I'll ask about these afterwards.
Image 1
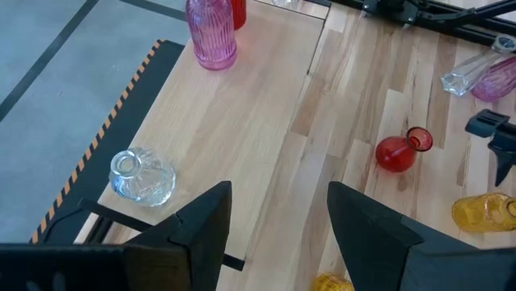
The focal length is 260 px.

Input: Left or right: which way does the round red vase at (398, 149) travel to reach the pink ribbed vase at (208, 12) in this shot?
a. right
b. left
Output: b. left
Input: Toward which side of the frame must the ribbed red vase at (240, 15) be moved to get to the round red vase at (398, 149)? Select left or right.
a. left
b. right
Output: b. right
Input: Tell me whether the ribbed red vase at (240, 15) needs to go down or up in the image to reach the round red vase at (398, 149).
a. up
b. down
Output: b. down
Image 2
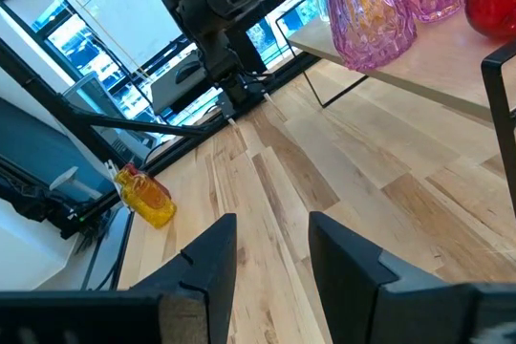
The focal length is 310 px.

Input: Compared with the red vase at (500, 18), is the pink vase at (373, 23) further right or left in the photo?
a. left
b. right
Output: a. left
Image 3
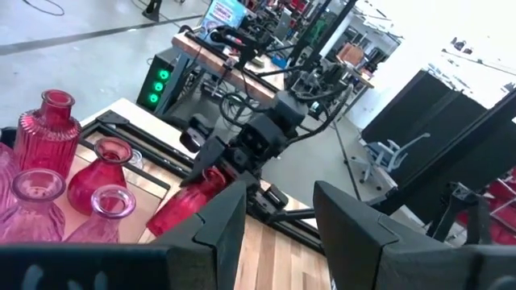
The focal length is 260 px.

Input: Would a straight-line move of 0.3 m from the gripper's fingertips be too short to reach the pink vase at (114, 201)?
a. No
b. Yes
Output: a. No
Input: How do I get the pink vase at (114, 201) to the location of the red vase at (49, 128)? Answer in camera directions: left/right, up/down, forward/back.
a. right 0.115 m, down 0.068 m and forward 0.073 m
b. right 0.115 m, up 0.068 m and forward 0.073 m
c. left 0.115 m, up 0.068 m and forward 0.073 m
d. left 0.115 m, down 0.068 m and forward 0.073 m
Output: c. left 0.115 m, up 0.068 m and forward 0.073 m
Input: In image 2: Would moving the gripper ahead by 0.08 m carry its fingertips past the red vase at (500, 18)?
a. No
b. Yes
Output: a. No
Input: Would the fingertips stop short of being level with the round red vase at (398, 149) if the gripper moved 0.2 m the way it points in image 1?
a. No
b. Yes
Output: b. Yes
